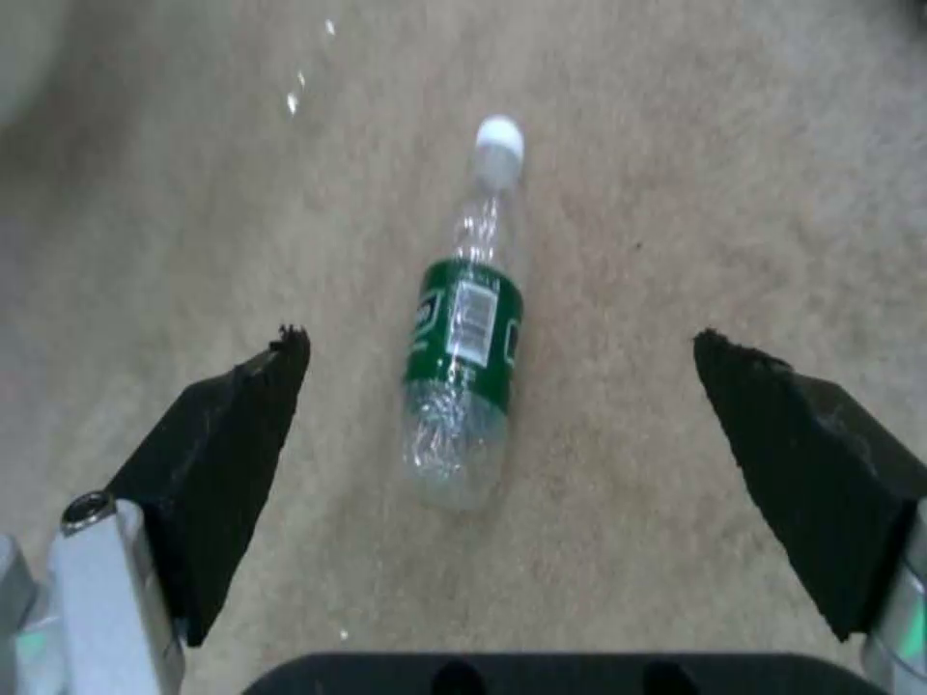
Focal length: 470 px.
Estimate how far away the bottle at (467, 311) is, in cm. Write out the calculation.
Actual size ≈ 5.5 cm
Edges: (419, 305), (520, 318)
Size in pixels = √((520 - 419)² + (318 - 305)²) = 102 px
Distance = focal length · actual size / size in pixels = 470 · 5.5 / 102 = 25.3 cm
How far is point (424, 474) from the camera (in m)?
0.236
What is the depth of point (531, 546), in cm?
27.4
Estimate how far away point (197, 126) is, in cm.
38.9
